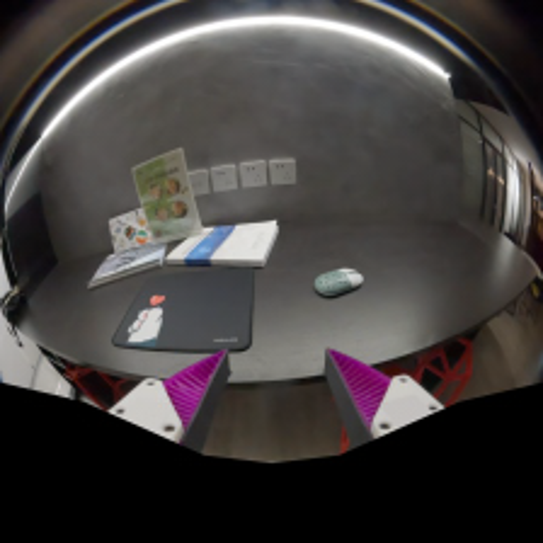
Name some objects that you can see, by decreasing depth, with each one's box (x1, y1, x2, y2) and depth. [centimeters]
- magazine: [109, 208, 155, 252], 70.1 cm
- white wall socket: [211, 165, 238, 192], 67.5 cm
- white wall socket: [189, 170, 211, 196], 67.5 cm
- white wall socket: [269, 158, 296, 184], 67.3 cm
- white wall socket: [240, 160, 267, 187], 67.2 cm
- magazine: [133, 148, 201, 242], 62.5 cm
- white book: [167, 221, 279, 267], 58.8 cm
- white book: [87, 245, 167, 288], 58.4 cm
- green computer mouse: [315, 269, 364, 298], 40.7 cm
- black mouse pad: [112, 269, 255, 351], 39.7 cm

